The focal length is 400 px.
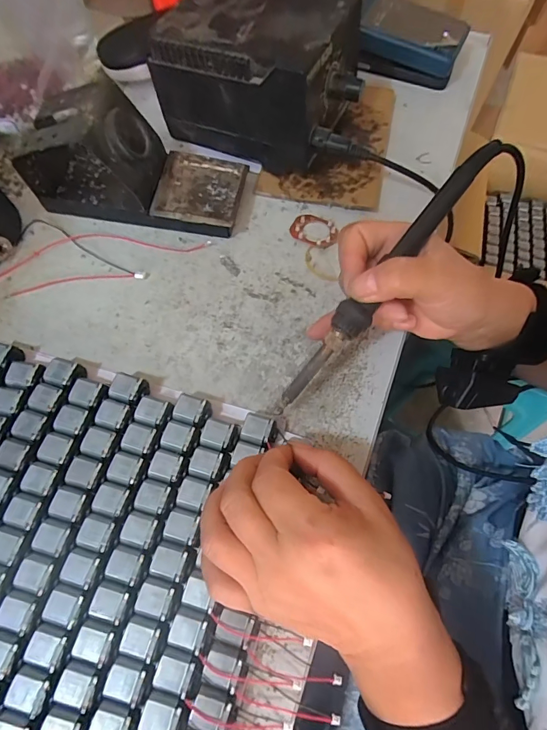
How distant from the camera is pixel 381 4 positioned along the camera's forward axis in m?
0.422

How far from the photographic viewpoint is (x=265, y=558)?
186mm

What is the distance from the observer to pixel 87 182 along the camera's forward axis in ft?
1.216

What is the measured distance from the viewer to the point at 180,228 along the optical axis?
1.139 ft

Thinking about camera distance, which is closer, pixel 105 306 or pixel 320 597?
pixel 320 597

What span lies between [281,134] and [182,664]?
1.216 feet

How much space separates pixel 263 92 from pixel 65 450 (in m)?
0.290

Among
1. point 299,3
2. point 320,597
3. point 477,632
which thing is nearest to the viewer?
point 320,597

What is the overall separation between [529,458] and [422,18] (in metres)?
0.458

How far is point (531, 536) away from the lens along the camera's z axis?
0.198 m

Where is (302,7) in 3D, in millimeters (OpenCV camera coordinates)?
(22, -273, 320)

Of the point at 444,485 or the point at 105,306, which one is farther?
the point at 444,485

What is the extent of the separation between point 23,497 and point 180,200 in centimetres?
25.3

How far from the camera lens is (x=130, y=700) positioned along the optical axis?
0.203m

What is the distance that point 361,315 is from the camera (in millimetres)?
241

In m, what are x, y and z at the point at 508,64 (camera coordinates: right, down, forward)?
(0.847, -1.077, 1.471)

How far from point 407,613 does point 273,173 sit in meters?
0.350

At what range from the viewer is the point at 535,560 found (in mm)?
190

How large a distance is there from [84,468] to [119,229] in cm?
20.2

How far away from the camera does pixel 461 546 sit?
1.081 ft

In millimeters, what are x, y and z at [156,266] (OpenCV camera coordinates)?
(-94, -79, 333)

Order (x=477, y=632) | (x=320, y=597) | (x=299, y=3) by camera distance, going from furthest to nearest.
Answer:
1. (x=299, y=3)
2. (x=477, y=632)
3. (x=320, y=597)

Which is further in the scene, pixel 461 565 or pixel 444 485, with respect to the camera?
pixel 444 485
